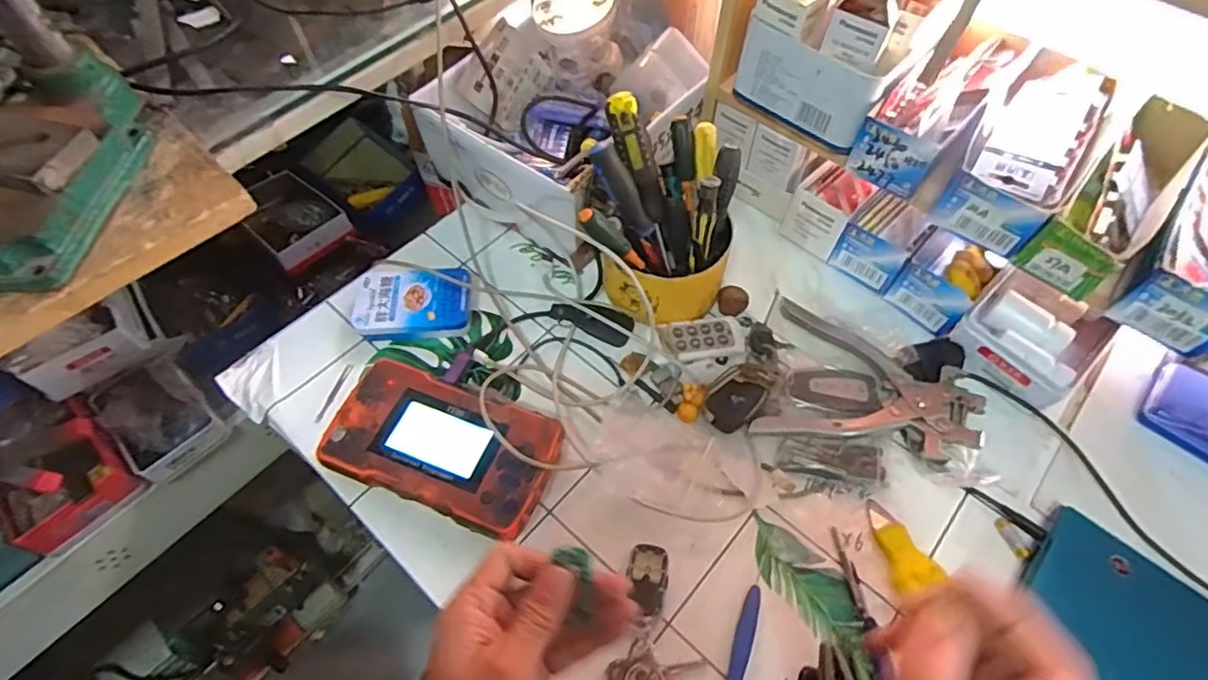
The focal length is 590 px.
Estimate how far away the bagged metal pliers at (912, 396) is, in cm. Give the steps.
Edge pixels: (756, 419), (948, 460)
Physical size across the line of sight: about 16.8 cm
Apparent size = sqrt((948 - 756)^2 + (460 - 419)^2) = 196 px
Depth = focal length * physical size / apparent size = 590 * 16.8 / 196 = 50.6 cm
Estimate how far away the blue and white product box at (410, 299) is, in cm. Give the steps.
Edge pixels: (351, 306), (472, 304)
Physical size across the line of sight: about 11.3 cm
Apparent size = sqrt((472 - 351)^2 + (306 - 304)^2) = 121 px
Depth = focal length * physical size / apparent size = 590 * 11.3 / 121 = 55.1 cm
